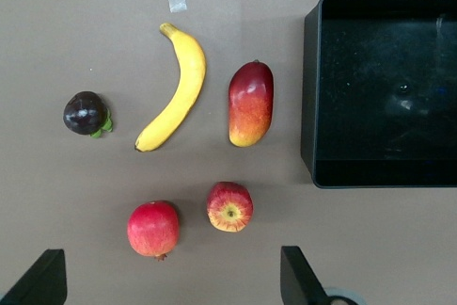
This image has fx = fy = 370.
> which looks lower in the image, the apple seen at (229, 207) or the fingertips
In the image, the fingertips appear lower than the apple seen at (229, 207).
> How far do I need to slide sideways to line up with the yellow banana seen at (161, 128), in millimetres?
From here, 43 mm to the left.
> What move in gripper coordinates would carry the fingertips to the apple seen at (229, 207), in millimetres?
It's 54 mm to the right, 94 mm down and 342 mm forward.
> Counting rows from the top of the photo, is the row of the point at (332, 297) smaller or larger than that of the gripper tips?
The row number is larger for the point at (332, 297).
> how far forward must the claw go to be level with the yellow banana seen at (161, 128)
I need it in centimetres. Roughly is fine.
Close to 36 cm.
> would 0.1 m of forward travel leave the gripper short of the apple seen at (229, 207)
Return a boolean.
True
